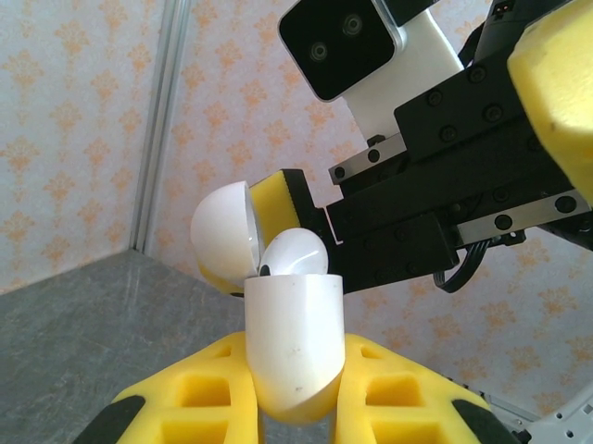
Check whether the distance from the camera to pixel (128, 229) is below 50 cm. No
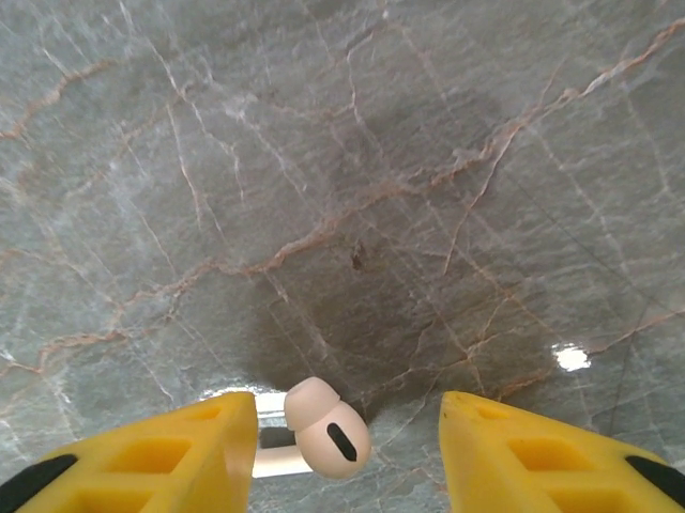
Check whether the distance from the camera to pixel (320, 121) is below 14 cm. Yes
